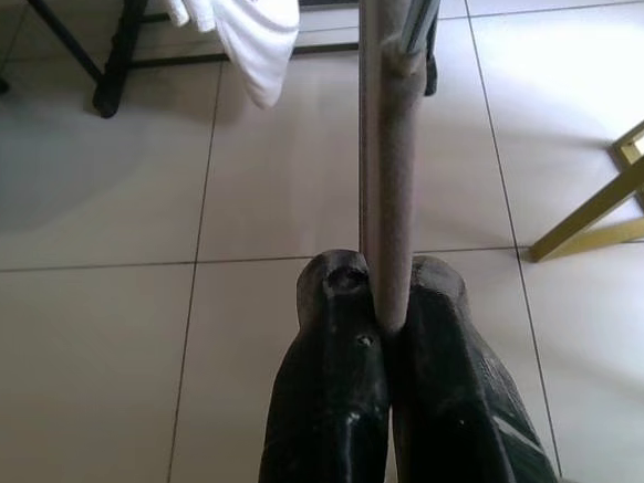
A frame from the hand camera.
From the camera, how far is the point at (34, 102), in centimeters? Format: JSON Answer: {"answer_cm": 96.8}
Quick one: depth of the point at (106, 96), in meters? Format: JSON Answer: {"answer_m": 0.896}
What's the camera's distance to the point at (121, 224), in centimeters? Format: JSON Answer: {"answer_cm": 83.0}
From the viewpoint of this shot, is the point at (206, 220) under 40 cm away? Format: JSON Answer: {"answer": false}
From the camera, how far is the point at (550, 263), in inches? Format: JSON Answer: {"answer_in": 27.2}
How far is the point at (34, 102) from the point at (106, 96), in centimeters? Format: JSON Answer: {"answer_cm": 20.2}
